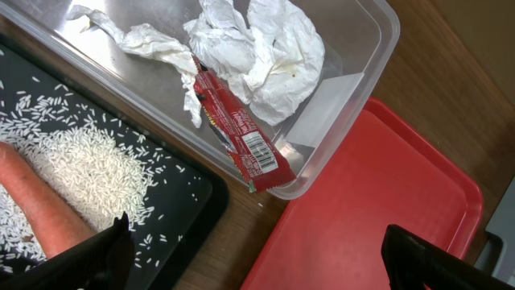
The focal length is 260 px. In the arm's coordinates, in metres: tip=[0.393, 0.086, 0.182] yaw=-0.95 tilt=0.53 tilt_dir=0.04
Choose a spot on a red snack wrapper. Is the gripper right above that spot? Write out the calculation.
Red snack wrapper: pixel (261, 164)
Where the gripper would land: (201, 172)
Offset right in the picture: about 0.033 m
Offset up in the picture: about 0.018 m
Picture right, in the arm's axes = (cos(yaw), sin(yaw)) = (cos(-0.95), sin(-0.95)) = (0.582, -0.813)
Picture up, in the arm's axes = (-sin(yaw), cos(yaw)) = (0.813, 0.582)
Move = offset right * picture right + offset up * picture up = 0.033 * (0.582, -0.813) + 0.018 * (0.813, 0.582) = (0.034, -0.016) m
Target = tip + move = (0.393, 0.086) + (0.034, -0.016) = (0.427, 0.070) m
Length of the move = sqrt(0.034^2 + (-0.016)^2) = 0.038 m
Lined up (within 0.02 m)? 0.038 >= 0.02, so no
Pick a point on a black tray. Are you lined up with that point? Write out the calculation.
Black tray: pixel (191, 212)
Where the gripper would land: (201, 172)
Offset right in the picture: about -0.009 m
Offset up in the picture: about -0.042 m
Picture right, in the arm's axes = (cos(yaw), sin(yaw)) = (cos(-0.95), sin(-0.95)) = (0.582, -0.813)
Picture up, in the arm's axes = (-sin(yaw), cos(yaw)) = (0.813, 0.582)
Move = offset right * picture right + offset up * picture up = -0.009 * (0.582, -0.813) + (-0.042) * (0.813, 0.582) = (-0.039, -0.017) m
Target = tip + move = (0.393, 0.086) + (-0.039, -0.017) = (0.354, 0.069) m
Length of the move = sqrt((-0.039)^2 + (-0.017)^2) = 0.043 m
Lined up (within 0.02 m)? 0.043 >= 0.02, so no
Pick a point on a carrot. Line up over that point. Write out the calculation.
Carrot: pixel (61, 229)
Where the gripper would land: (201, 172)
Offset right in the picture: about -0.119 m
Offset up in the picture: about -0.043 m
Picture right, in the arm's axes = (cos(yaw), sin(yaw)) = (cos(-0.95), sin(-0.95)) = (0.582, -0.813)
Picture up, in the arm's axes = (-sin(yaw), cos(yaw)) = (0.813, 0.582)
Move = offset right * picture right + offset up * picture up = -0.119 * (0.582, -0.813) + (-0.043) * (0.813, 0.582) = (-0.104, 0.072) m
Target = tip + move = (0.393, 0.086) + (-0.104, 0.072) = (0.289, 0.158) m
Length of the move = sqrt((-0.104)^2 + 0.072^2) = 0.126 m
Lined up already (within 0.02 m)? 0.126 >= 0.02, so no
